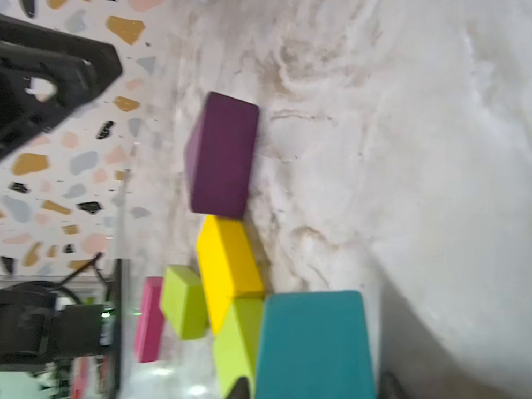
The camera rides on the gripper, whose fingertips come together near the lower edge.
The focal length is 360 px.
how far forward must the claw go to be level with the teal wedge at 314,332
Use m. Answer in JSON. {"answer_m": 0.006}
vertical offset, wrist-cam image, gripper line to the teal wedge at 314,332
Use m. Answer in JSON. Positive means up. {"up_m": 0.015}
